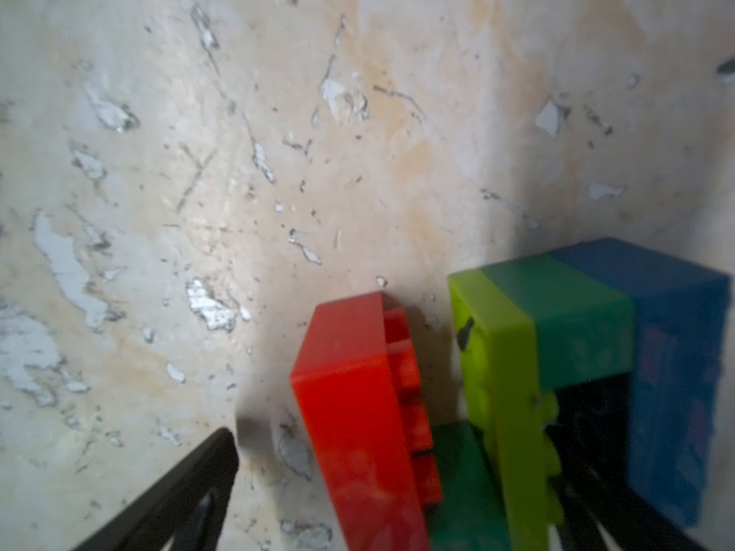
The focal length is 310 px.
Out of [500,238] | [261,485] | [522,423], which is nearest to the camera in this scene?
[522,423]

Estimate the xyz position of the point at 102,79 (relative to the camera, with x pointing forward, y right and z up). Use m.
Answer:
(0.073, -0.061, 0.042)

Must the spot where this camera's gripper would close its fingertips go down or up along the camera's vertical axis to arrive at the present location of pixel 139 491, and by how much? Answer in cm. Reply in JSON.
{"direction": "down", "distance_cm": 2.0}

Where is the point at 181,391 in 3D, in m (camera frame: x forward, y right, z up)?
(0.098, -0.057, -0.033)

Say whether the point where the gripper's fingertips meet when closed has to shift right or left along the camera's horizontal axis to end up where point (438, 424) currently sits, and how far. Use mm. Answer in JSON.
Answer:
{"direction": "right", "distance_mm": 19}

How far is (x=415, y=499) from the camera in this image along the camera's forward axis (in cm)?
6.9

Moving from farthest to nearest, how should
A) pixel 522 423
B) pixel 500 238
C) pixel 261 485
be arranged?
pixel 261 485, pixel 500 238, pixel 522 423

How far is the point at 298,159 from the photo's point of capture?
7.8cm

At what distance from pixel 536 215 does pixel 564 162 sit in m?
0.014

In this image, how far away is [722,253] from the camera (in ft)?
0.285

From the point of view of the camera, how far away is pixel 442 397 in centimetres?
10.0

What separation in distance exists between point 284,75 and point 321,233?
36mm

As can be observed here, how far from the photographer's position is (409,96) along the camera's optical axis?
0.242 ft

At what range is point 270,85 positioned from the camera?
0.240 feet

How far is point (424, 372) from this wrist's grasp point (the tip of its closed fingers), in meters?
0.024

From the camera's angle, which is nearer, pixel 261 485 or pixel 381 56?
pixel 381 56

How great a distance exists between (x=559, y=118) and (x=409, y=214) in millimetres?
44

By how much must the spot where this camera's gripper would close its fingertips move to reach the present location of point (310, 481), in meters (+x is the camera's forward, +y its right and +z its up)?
(0.014, -0.024, -0.018)

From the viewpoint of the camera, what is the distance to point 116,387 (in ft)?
0.320

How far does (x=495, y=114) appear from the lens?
0.246 ft

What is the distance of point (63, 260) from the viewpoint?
8.5cm

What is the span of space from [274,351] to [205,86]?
0.219 feet

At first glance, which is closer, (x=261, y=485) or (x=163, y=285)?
(x=163, y=285)

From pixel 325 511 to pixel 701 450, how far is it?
0.110m

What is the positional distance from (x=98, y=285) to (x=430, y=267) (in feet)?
0.301

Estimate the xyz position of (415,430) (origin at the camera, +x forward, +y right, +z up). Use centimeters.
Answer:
(6.7, 1.1, -3.1)

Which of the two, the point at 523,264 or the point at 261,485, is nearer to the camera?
the point at 523,264
